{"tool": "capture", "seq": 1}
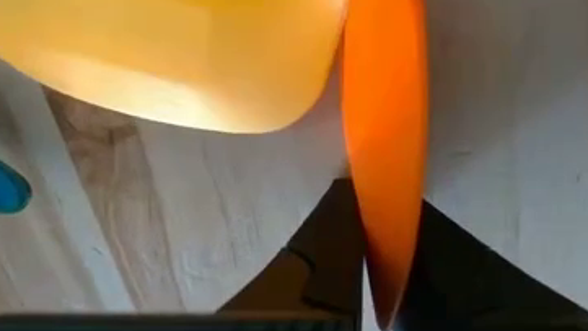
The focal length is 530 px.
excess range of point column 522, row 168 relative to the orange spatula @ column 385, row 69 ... 0.9 inches
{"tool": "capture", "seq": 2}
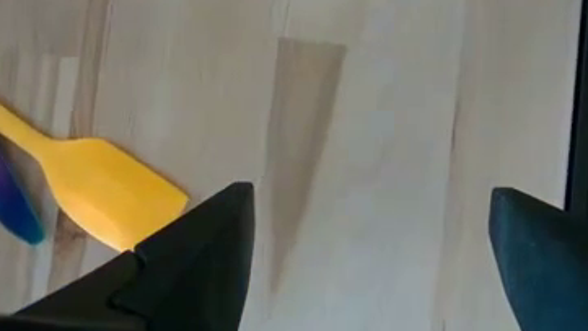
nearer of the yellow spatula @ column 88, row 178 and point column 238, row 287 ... point column 238, row 287
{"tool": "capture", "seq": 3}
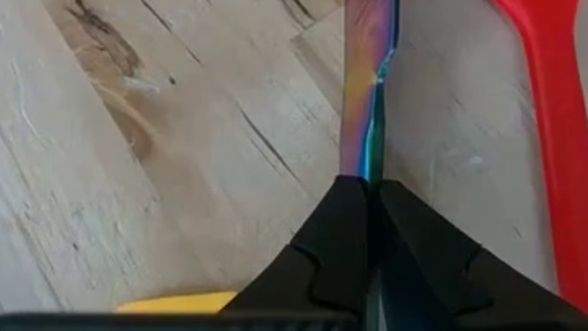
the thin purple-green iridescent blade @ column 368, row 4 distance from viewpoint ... 4.2 inches
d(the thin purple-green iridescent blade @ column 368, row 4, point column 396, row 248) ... 2.1 inches
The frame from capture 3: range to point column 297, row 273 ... 2.7 inches
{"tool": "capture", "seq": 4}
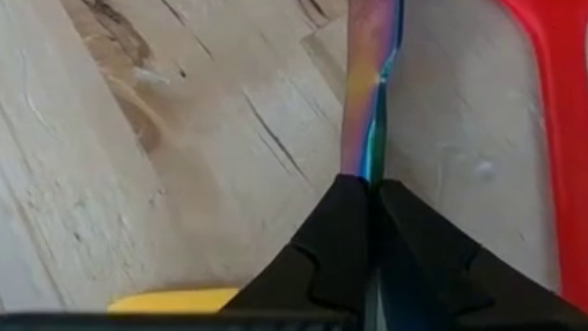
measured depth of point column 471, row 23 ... 4.6 inches
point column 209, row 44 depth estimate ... 4.8 inches
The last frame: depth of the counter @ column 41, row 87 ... 4.8 inches
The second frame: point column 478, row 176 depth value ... 9.1 inches
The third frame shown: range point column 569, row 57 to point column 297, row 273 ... 3.0 inches
